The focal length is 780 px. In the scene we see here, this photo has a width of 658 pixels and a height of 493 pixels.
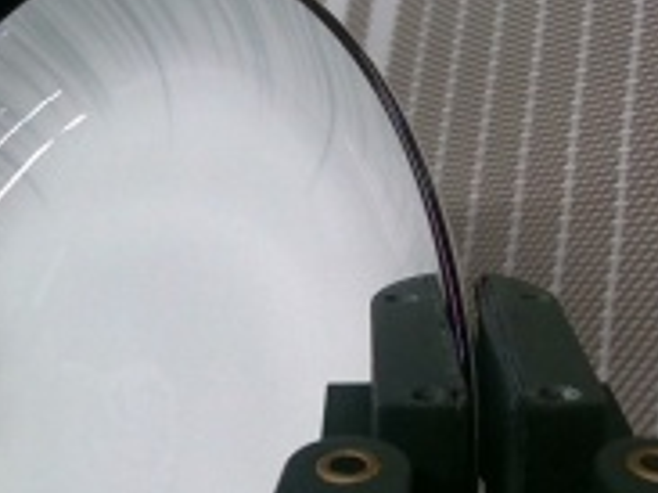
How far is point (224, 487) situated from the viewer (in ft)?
0.56

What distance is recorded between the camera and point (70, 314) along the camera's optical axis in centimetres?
19.7

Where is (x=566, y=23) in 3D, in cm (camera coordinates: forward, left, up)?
(18.1, -5.6, 5.2)

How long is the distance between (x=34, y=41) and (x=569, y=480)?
16.6 centimetres

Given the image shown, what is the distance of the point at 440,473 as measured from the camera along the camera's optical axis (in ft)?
0.25

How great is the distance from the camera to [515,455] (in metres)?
0.07

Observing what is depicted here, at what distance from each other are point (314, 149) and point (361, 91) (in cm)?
2.2

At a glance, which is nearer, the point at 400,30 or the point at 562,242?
the point at 562,242

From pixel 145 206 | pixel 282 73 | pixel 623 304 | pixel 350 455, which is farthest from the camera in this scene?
pixel 145 206

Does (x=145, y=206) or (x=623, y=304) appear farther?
(x=145, y=206)

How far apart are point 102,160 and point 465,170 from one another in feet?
0.29

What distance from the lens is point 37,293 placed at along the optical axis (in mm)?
202

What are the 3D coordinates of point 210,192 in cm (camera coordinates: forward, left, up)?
(18.4, 2.7, 1.2)

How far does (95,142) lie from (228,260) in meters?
0.05

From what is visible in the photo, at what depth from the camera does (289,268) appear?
17.1 cm

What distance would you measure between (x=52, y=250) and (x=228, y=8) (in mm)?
76

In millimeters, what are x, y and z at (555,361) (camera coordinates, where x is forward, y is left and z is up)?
(80, -24, -12)

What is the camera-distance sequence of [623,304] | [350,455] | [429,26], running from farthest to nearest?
[429,26] → [623,304] → [350,455]

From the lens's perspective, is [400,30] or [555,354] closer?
[555,354]

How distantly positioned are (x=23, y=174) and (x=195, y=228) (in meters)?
0.05

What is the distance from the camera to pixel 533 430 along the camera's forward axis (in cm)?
7.3

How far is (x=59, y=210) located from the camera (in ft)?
0.66

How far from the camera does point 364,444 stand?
0.240ft
